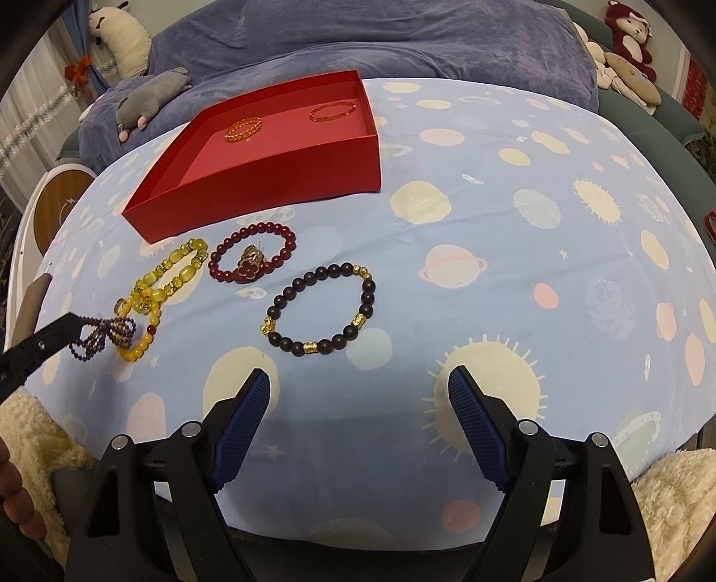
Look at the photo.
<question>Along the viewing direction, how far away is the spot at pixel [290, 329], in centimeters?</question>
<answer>Approx. 16.0 cm.</answer>
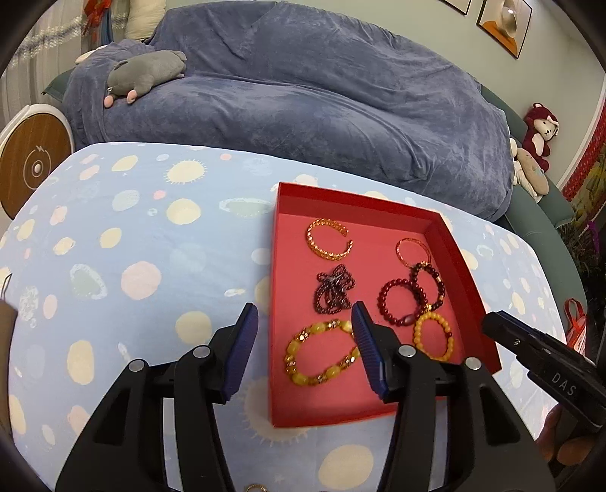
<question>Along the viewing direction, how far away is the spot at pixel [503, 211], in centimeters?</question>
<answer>Approx. 88.8 cm.</answer>
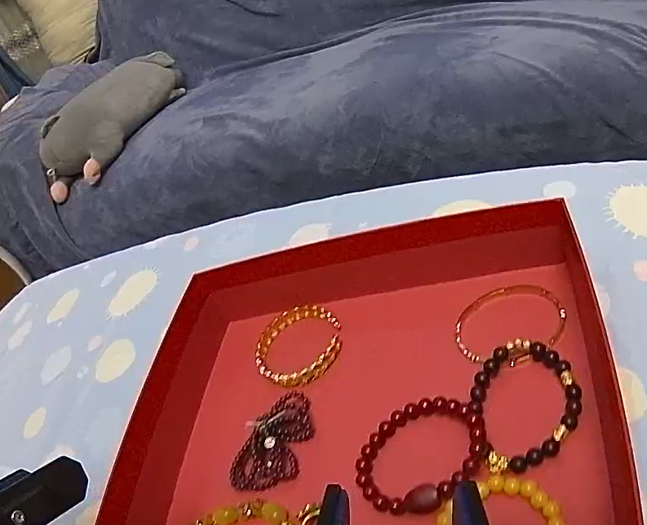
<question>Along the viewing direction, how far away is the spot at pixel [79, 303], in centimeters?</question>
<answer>Approx. 52.2 cm.</answer>
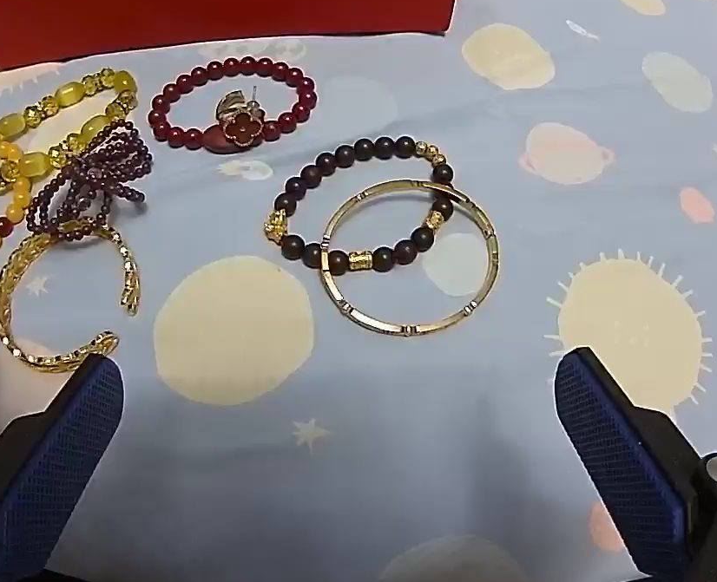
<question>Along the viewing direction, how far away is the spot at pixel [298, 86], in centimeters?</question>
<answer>Approx. 21.6 cm.</answer>
